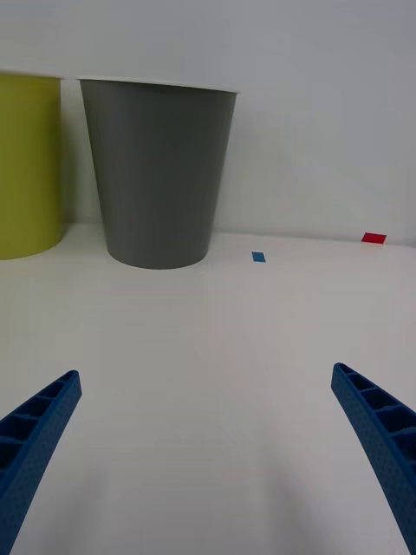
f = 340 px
**Is the spot at <354, 118> or is the spot at <198, 98> the farther one from the camera?**
I think the spot at <354, 118>.

**Give me the depth of the green bin at <29, 165>. Use metres.**
It's roughly 0.426 m from the lens.

**Let me know the depth of the gray bin at <159, 174>. Use metres.**
0.404 m from the camera.

**is the spot at <205, 457> behind the spot at <230, 173> depth-wise**
no

**the depth at the spot at <258, 383>, in metres?**
The spot at <258, 383> sits about 0.296 m away.

